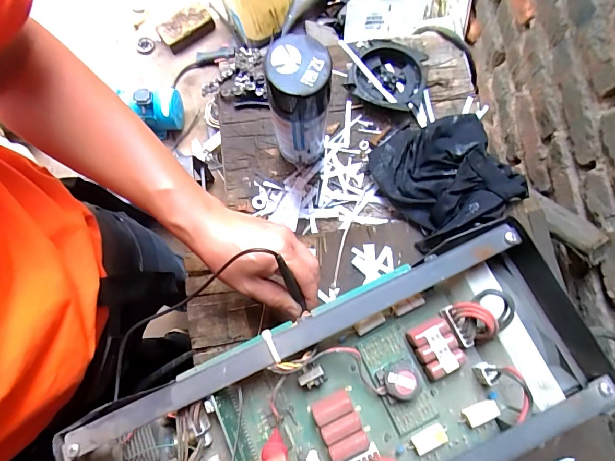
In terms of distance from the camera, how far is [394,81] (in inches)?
19.67

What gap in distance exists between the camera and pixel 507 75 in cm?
75.1

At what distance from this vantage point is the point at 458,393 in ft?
0.848

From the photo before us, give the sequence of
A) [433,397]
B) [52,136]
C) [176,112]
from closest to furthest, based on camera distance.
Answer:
[433,397] → [52,136] → [176,112]

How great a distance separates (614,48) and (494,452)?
56.0 centimetres

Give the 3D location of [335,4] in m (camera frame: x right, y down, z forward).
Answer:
(0.099, -0.791, 1.310)

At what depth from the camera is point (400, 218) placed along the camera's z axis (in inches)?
19.11

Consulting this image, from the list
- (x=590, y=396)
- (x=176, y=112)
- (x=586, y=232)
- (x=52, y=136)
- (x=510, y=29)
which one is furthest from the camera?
(x=176, y=112)

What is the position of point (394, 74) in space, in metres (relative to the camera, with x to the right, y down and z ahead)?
(0.118, -0.211, 0.507)

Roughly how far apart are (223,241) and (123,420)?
6.03 inches

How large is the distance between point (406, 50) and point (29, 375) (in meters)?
0.526

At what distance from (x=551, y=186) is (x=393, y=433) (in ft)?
1.963

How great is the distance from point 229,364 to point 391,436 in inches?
4.76

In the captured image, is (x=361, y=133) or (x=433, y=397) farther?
(x=361, y=133)

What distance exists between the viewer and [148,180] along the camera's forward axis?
1.055ft

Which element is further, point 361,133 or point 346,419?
point 361,133

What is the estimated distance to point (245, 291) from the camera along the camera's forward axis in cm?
34.1

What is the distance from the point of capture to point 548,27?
2.020ft

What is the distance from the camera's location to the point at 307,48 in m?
0.307

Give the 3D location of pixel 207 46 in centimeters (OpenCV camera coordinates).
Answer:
(-40.7, -74.8, 151.9)

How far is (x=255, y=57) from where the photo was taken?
52.8 centimetres

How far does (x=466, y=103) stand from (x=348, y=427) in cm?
43.3
